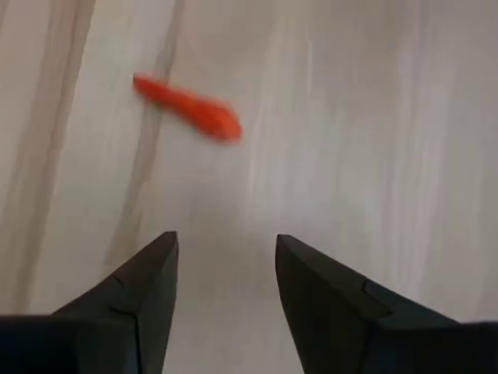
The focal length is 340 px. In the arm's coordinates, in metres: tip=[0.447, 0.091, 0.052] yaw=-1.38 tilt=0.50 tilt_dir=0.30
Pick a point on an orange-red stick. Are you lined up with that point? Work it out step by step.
Orange-red stick: at (210, 114)
Going straight down, the gripper lands at: (228, 242)
Gap right in the picture ≈ -0.008 m
Gap up in the picture ≈ 0.060 m
Picture right, in the arm's axes = (cos(yaw), sin(yaw)) = (cos(-1.38), sin(-1.38)) = (0.190, -0.982)
Picture up, in the arm's axes = (-sin(yaw), cos(yaw)) = (0.982, 0.190)
Move = gap right × picture right + gap up × picture up = -0.008 × (0.190, -0.982) + 0.060 × (0.982, 0.190) = (0.057, 0.019) m
New position = tip + move = (0.447, 0.091) + (0.057, 0.019) = (0.504, 0.110) m
Length of the move = √(0.057² + 0.019²) = 0.060 m
Lined up (within 0.02 m)? 0.060 ≥ 0.02, so no
